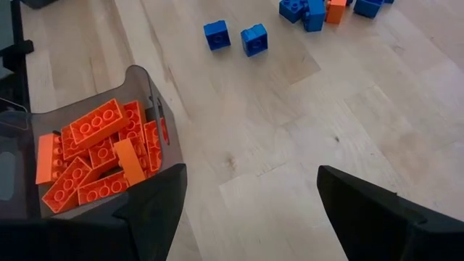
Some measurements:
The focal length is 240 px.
Please work out how wide the orange block at pixel (51, 164) is. Report lengths in cm.
Answer:
2.9
How far into the scene is the blue block at pixel (216, 33), counting from the camera? Report lengths in cm.
Answer:
33.0
To pick up the blue block at pixel (216, 33), how wide is it across? Report lengths in cm.
Answer:
3.0
